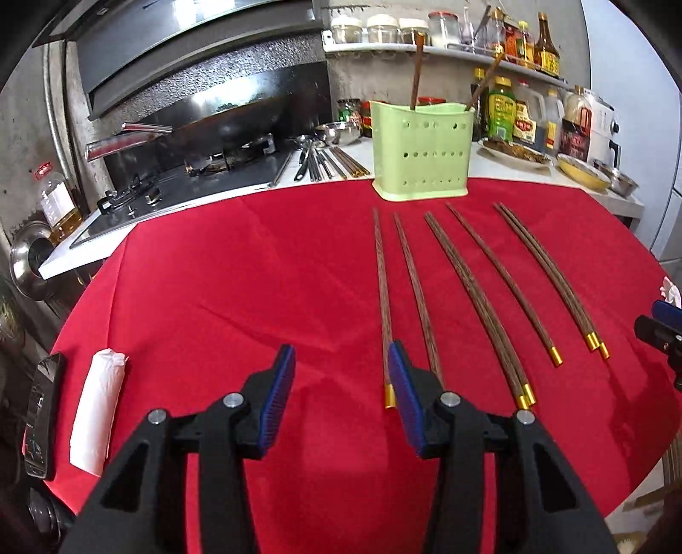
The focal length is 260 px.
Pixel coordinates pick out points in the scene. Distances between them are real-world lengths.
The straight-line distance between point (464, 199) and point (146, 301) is 44 cm.
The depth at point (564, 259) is 23 cm.
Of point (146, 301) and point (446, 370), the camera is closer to point (446, 370).
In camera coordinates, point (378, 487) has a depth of 11 cm.
